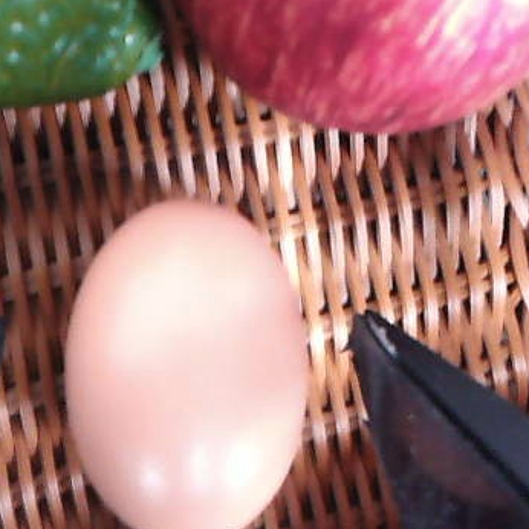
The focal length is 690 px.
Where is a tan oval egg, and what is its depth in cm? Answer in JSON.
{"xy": [187, 358], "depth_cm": 10.9}
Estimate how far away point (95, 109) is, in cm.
14.5
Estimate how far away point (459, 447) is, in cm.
8.6
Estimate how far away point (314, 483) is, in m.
0.15
